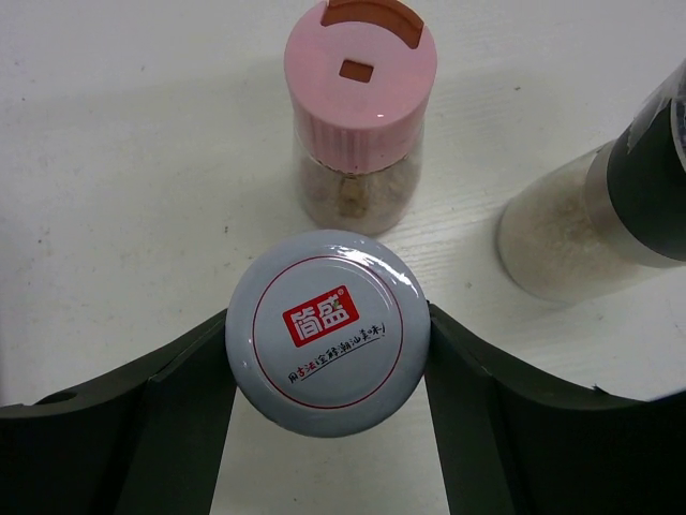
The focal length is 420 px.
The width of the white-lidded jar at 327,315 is 6 cm.
